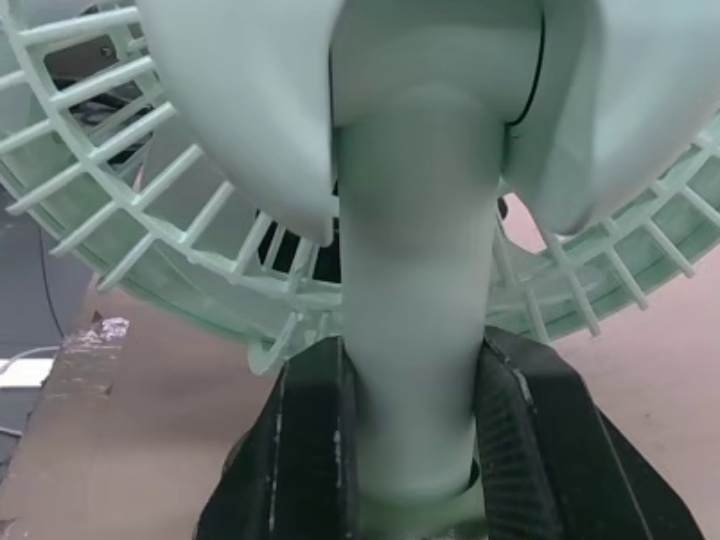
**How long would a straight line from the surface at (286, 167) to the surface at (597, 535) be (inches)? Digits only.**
1.6

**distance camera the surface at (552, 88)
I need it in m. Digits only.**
0.065

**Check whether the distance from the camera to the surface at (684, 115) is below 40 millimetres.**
no

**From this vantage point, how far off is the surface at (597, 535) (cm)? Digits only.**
6.0

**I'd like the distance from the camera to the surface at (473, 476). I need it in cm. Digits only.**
9.9

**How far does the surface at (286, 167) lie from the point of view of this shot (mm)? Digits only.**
61

